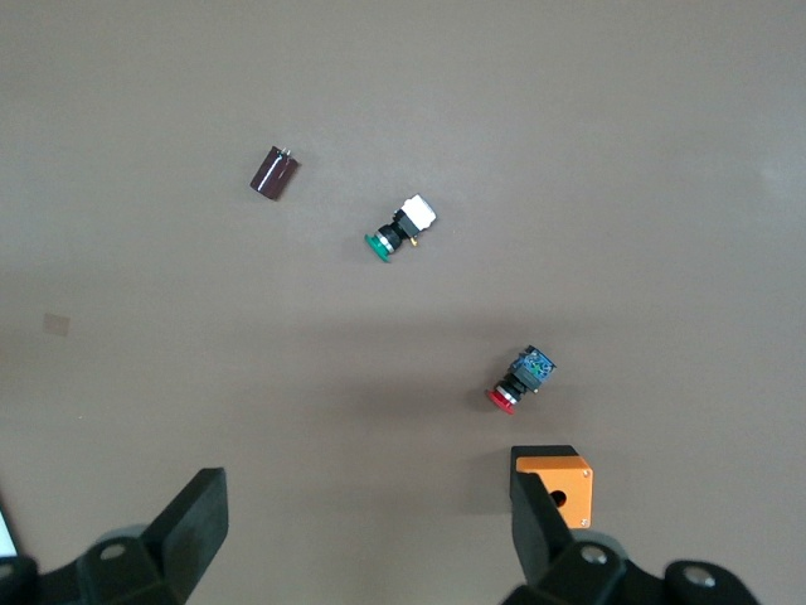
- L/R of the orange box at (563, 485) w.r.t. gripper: right
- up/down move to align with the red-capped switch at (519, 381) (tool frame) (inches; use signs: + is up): -3
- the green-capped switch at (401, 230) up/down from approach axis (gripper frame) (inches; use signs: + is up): 4
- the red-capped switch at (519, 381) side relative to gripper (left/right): right
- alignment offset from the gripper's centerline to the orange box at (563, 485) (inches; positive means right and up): [7, -7]
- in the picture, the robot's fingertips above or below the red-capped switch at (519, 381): below
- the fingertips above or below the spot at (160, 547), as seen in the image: above
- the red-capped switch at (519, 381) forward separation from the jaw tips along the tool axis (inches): 15
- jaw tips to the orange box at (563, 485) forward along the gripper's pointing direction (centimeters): 35
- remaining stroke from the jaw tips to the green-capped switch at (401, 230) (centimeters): 38
